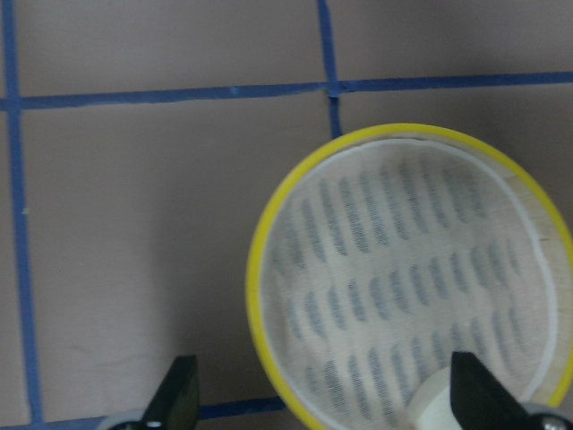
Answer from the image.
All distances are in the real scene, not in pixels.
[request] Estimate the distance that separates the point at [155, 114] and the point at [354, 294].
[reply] Roughly 0.205 m.
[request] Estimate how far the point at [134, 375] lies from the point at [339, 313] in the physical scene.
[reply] Roughly 0.157 m.
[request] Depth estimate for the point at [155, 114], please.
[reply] Roughly 0.323 m.
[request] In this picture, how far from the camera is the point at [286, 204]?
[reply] Roughly 0.288 m.
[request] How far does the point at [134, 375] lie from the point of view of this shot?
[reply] Roughly 0.304 m.
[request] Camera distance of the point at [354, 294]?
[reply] Roughly 0.300 m.
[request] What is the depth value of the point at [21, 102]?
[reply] Roughly 0.315 m.
